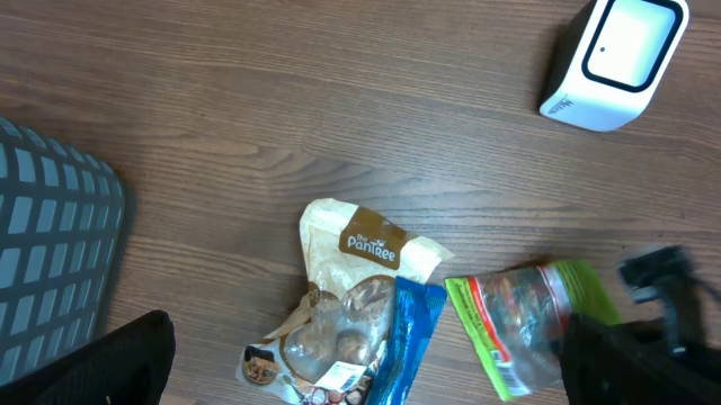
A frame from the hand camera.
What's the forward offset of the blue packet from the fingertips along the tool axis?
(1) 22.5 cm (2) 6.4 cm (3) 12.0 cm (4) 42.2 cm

(1)

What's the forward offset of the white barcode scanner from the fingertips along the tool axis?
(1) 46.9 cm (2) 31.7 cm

(2)

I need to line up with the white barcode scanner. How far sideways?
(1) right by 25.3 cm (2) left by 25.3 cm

(1)

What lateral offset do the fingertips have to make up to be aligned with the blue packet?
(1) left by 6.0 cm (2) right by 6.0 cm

(2)

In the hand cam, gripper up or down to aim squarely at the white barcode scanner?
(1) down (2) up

(2)

